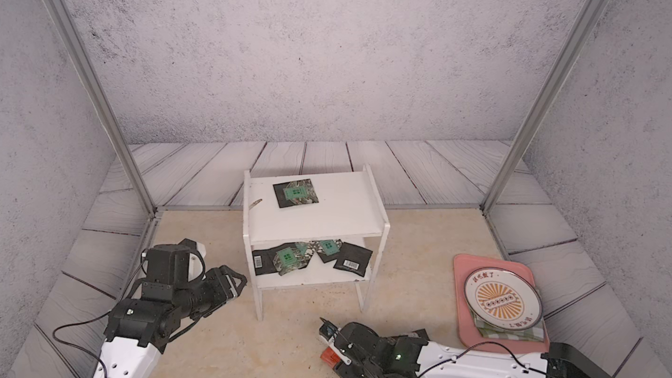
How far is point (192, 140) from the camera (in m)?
1.079
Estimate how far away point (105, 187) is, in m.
1.002
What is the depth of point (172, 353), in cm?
91.0
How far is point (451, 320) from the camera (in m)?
0.954
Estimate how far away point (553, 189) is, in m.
0.961
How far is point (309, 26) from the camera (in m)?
0.846
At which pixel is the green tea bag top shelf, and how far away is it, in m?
(298, 192), 0.800 m
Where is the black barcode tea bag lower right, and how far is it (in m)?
(350, 258), 0.883 m
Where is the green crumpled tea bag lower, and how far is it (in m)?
(296, 257), 0.887 m
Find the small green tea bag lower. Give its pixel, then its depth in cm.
(328, 250), 91.0 cm
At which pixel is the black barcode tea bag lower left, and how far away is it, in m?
(262, 260), 0.891 m
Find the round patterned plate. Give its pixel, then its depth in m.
(501, 298), 0.986 m
